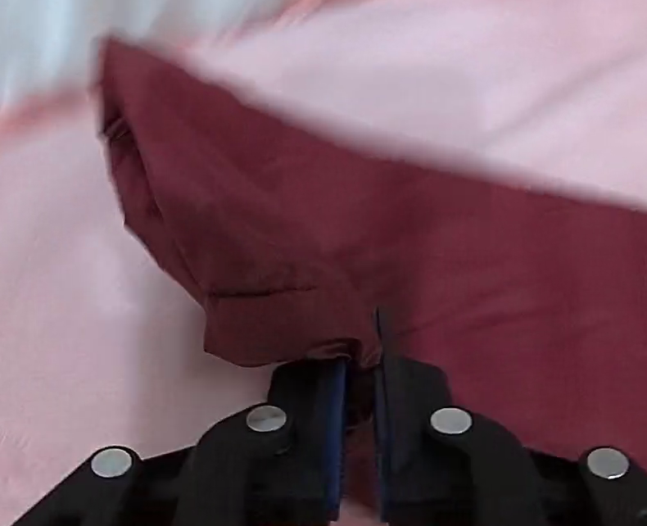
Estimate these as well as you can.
Query: I'd like to know which is nearer the camera: the spot at pixel (357, 147) or the spot at pixel (192, 368).
Result: The spot at pixel (192, 368).
Query: Measure how much further back the spot at pixel (623, 179) is relative to the spot at pixel (531, 367).
Result: 0.051 meters.
Query: Where along the depth axis is the spot at pixel (488, 206), counting from the camera?
Result: 0.193 meters.
